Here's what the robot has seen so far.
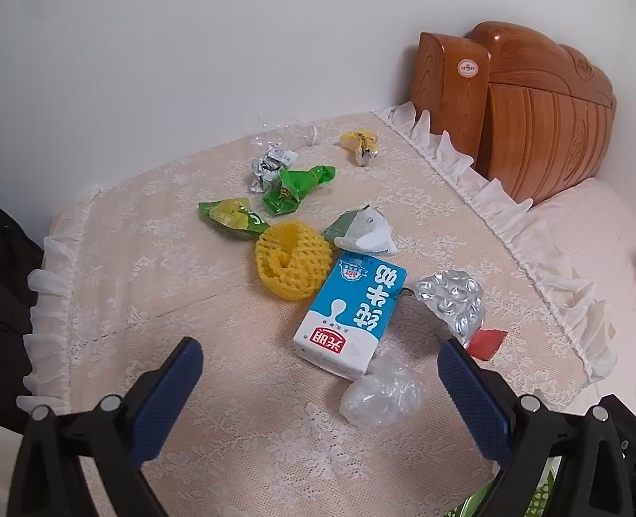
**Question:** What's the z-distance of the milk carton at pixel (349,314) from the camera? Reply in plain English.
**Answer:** Measured from the camera, the milk carton at pixel (349,314) is 9.2 in away.

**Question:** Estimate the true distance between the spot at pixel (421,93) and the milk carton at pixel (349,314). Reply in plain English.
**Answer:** From the spot at pixel (421,93) to the milk carton at pixel (349,314) it is 18.3 in.

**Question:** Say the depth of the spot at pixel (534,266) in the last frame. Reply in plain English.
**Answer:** In camera coordinates, the spot at pixel (534,266) in the last frame has a depth of 11.7 in.

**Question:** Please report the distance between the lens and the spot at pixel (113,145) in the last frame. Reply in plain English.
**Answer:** Relative to the camera, the spot at pixel (113,145) in the last frame sits at a depth of 14.5 in.

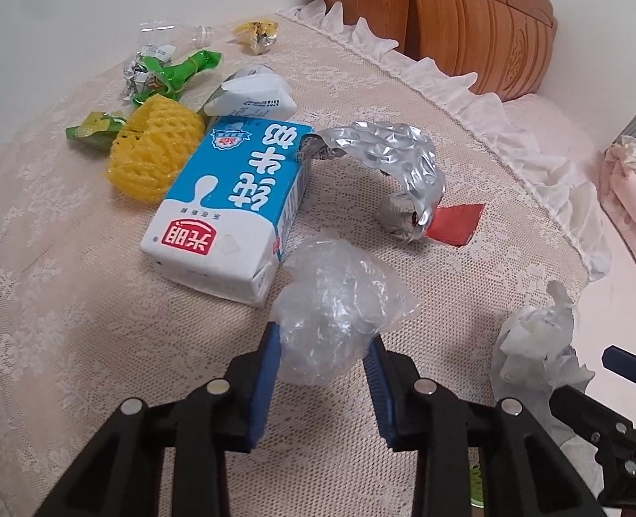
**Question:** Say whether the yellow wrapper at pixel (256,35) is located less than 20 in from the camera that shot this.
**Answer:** yes

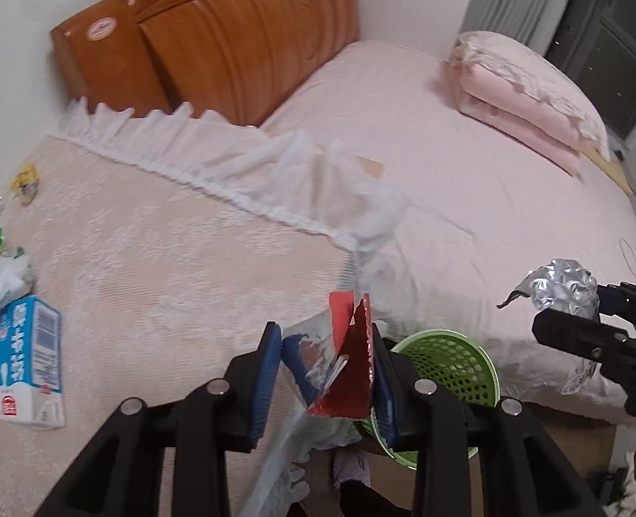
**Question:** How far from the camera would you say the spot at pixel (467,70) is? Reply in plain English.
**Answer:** In camera coordinates, the spot at pixel (467,70) has a depth of 32.0 in.

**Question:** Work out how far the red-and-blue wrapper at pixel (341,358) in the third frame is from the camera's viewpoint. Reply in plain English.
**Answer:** The camera's distance to the red-and-blue wrapper at pixel (341,358) in the third frame comes out to 3.8 in.

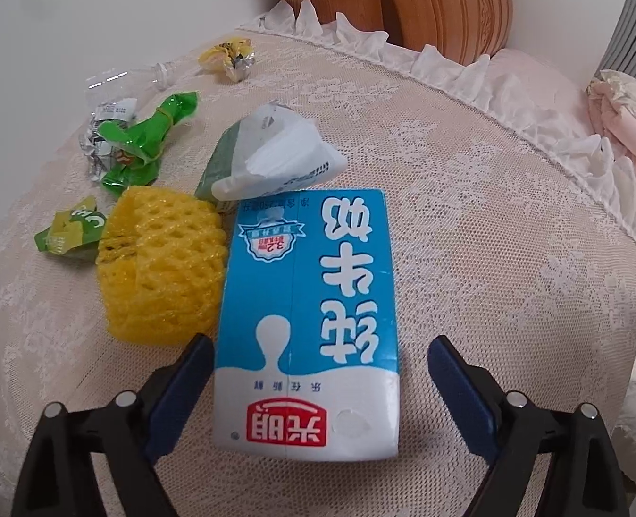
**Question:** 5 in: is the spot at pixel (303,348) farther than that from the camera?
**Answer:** no

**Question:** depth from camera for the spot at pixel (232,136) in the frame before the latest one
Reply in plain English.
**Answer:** The spot at pixel (232,136) in the frame before the latest one is at a depth of 11.0 in.

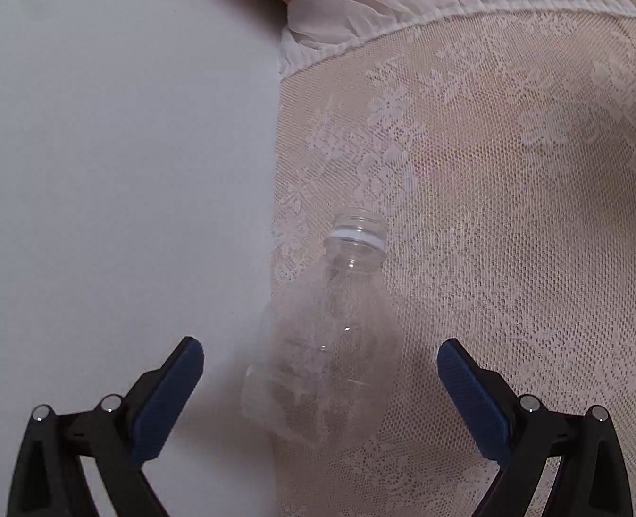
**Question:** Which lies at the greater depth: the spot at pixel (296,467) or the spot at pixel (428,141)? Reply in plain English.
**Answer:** For the spot at pixel (296,467) versus the spot at pixel (428,141), the deeper object is the spot at pixel (296,467).

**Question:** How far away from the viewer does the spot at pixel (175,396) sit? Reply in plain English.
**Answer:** The spot at pixel (175,396) is at a depth of 3.2 in.

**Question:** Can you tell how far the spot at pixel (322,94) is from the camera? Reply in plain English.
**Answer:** In this image, the depth of the spot at pixel (322,94) is roughly 7.9 in.

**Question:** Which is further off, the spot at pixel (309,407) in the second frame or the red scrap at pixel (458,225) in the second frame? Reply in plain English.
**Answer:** Comparing the spot at pixel (309,407) in the second frame with the red scrap at pixel (458,225) in the second frame, the object at greater depth is the red scrap at pixel (458,225) in the second frame.

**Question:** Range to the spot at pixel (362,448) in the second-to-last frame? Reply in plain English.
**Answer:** The camera depth at the spot at pixel (362,448) in the second-to-last frame is 3.0 in.

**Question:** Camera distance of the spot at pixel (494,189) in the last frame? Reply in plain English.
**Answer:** Relative to the camera, the spot at pixel (494,189) in the last frame sits at a depth of 5.0 in.

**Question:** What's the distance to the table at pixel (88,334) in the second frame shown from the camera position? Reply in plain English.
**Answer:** The camera sees the table at pixel (88,334) in the second frame shown at a depth of 5.4 in.

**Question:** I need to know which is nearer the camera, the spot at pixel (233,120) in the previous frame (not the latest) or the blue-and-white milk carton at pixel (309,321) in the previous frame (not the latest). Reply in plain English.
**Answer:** Looking at the spot at pixel (233,120) in the previous frame (not the latest) and the blue-and-white milk carton at pixel (309,321) in the previous frame (not the latest), the camera sits closer to the blue-and-white milk carton at pixel (309,321) in the previous frame (not the latest).

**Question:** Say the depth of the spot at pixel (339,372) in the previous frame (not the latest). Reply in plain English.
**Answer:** The camera's distance to the spot at pixel (339,372) in the previous frame (not the latest) comes out to 3.4 in.

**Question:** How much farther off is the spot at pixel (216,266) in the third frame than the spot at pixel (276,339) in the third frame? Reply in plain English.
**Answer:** The extra depth of the spot at pixel (216,266) in the third frame over the spot at pixel (276,339) in the third frame is 4.2 in.

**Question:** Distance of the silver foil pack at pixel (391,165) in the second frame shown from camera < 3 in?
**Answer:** no

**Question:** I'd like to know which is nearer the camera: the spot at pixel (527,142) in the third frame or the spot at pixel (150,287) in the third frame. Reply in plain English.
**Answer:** Weighing the spot at pixel (527,142) in the third frame against the spot at pixel (150,287) in the third frame for camera distance, the nearer is the spot at pixel (150,287) in the third frame.

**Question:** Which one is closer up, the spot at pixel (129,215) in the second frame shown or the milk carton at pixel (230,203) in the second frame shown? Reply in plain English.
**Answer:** Of the spot at pixel (129,215) in the second frame shown and the milk carton at pixel (230,203) in the second frame shown, the shallower in depth is the milk carton at pixel (230,203) in the second frame shown.

